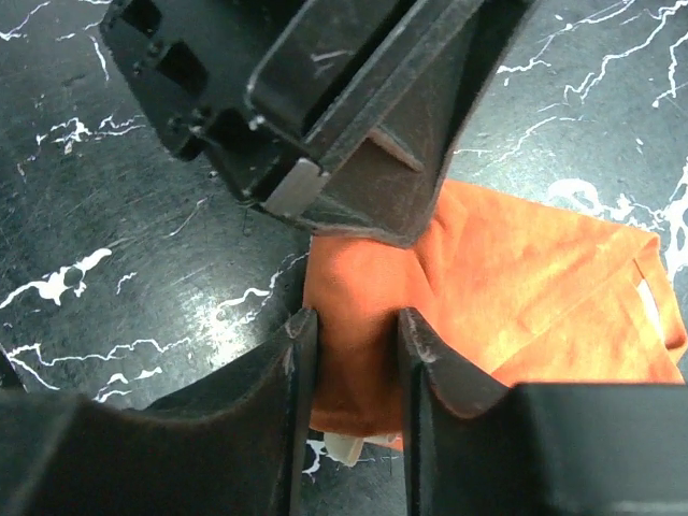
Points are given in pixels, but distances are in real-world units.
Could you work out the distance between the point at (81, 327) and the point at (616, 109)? 21.7 centimetres
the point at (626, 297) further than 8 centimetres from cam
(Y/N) Y
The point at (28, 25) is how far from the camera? 16.8 centimetres
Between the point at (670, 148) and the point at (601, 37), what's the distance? 5.4 centimetres
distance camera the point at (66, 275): 16.5 centimetres
